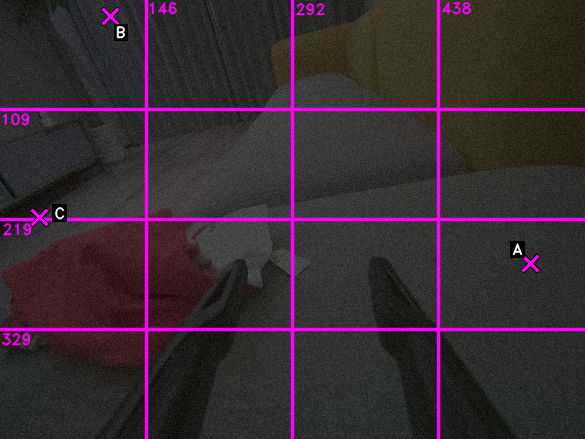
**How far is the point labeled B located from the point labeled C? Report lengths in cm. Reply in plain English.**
The distance separating the point labeled B and the point labeled C is roughly 234.6 cm.

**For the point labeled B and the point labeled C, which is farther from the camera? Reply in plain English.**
Of the point labeled B and the point labeled C, the one sitting further away is the point labeled B.

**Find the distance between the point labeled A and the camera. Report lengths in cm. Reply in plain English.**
The distance between the lens and the point labeled A is 21.2 cm.

